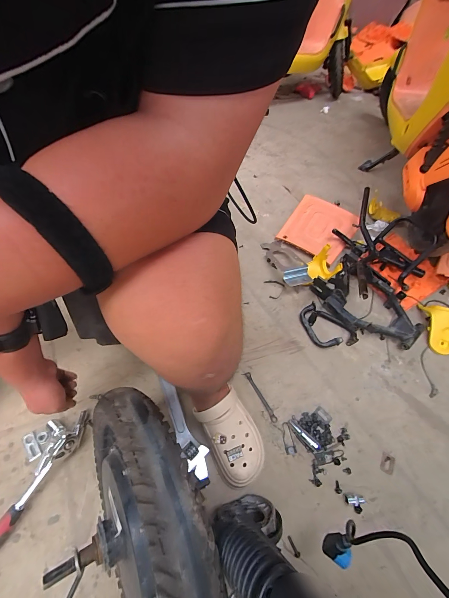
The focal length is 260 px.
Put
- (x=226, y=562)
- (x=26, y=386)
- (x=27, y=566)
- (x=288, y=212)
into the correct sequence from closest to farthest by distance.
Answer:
(x=226, y=562) → (x=26, y=386) → (x=27, y=566) → (x=288, y=212)

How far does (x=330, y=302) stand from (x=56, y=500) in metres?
0.847

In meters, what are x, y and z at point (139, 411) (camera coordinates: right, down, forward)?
(-0.109, 0.143, 0.327)

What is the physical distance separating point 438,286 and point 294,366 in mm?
628

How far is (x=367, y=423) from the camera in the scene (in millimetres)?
662

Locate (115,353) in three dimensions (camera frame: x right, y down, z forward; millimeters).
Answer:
(-298, 149, 700)

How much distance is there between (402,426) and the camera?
2.090ft

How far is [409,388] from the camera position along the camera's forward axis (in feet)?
2.375

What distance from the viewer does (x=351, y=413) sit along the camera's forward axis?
662mm

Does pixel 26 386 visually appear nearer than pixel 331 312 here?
Yes

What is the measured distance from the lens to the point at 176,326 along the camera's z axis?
0.642 feet

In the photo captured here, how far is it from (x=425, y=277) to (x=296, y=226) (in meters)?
0.487

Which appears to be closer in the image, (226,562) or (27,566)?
(226,562)

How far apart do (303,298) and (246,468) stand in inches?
20.50

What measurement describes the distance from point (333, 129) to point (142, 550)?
1953 millimetres

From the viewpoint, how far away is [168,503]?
25.5 cm

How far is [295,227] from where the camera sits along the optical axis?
101.7 centimetres

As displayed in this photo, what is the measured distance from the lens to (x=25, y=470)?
553 mm

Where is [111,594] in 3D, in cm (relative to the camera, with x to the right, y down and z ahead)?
(-20.5, 53.8, 46.8)

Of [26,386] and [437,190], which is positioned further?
[437,190]

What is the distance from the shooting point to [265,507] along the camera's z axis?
50.3cm

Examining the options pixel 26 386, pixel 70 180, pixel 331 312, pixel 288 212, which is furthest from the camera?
pixel 288 212

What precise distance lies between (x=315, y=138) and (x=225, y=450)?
166.2 centimetres
